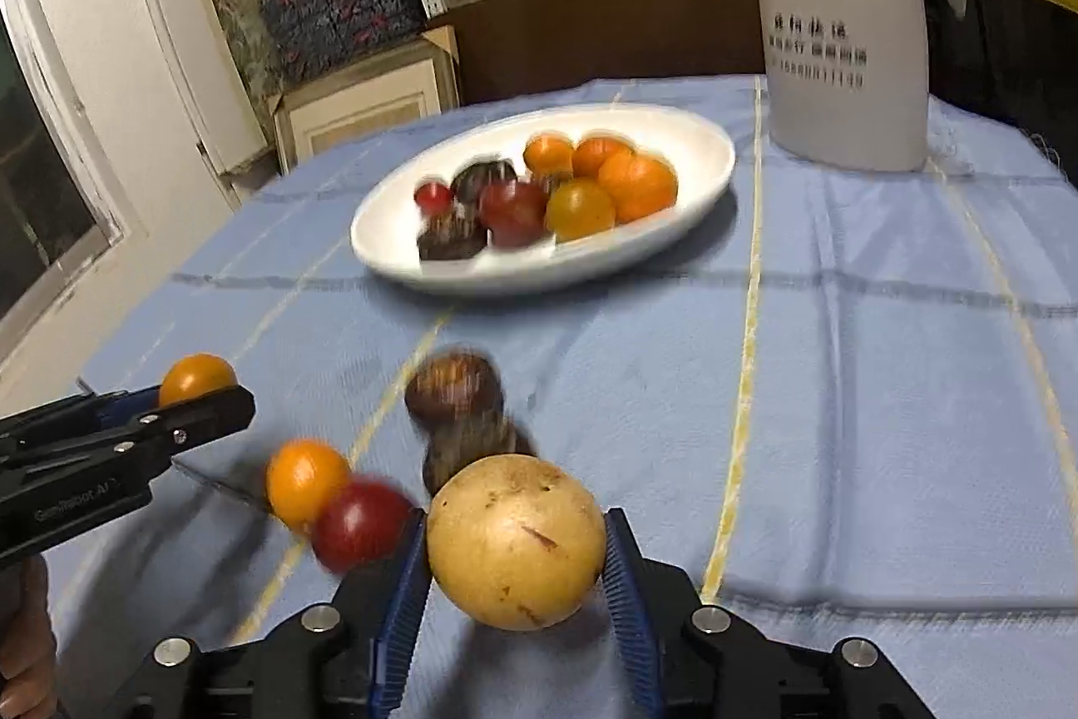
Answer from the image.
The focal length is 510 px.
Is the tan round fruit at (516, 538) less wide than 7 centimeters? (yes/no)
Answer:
yes
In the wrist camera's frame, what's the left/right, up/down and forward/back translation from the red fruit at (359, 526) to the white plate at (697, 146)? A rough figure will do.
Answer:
17 centimeters to the right / 21 centimeters up / 15 centimeters forward
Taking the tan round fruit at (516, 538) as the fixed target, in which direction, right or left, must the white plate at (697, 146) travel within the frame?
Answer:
left
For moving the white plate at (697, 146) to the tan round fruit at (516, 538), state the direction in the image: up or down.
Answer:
down
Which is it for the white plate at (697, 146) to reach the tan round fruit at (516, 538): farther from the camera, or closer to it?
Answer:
closer
